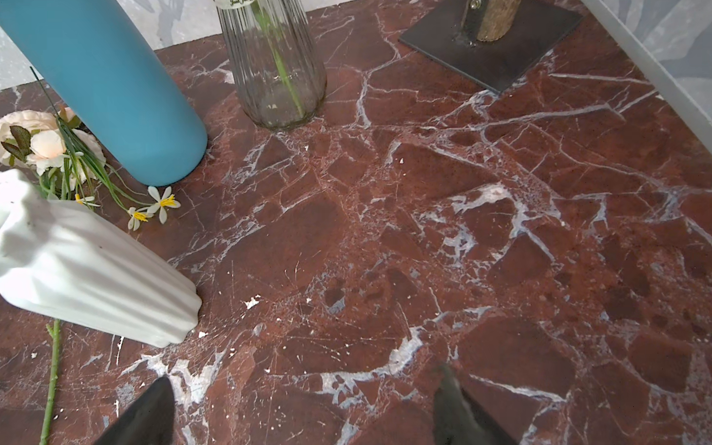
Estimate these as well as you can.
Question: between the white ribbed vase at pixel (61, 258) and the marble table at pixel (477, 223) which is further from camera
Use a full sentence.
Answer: Seen from the camera, of the white ribbed vase at pixel (61, 258) and the marble table at pixel (477, 223) the further one is the marble table.

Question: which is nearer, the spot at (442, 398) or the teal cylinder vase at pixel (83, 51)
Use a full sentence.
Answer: Of the spot at (442, 398) and the teal cylinder vase at pixel (83, 51), the shallower in depth is the spot at (442, 398).

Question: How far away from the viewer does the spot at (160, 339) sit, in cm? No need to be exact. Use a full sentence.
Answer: The spot at (160, 339) lies at roughly 25 cm from the camera.

